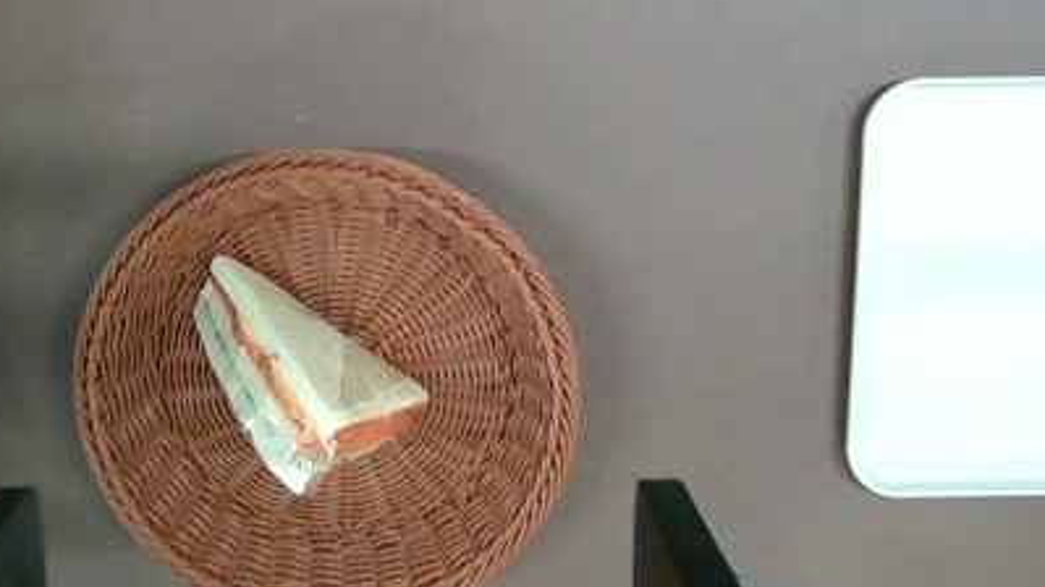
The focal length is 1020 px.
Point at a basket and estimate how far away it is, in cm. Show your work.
Pixel: (464, 514)
Edges: (74, 389), (580, 389)
Span in pixels = 580 − 74 = 506 px
Physical span ≈ 29.3 cm
Distance from the camera = focal length × physical span ÷ span in pixels = 1020 × 29.3 ÷ 506 = 59.1 cm
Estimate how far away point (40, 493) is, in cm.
65.9
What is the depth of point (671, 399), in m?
0.640
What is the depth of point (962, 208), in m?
0.613
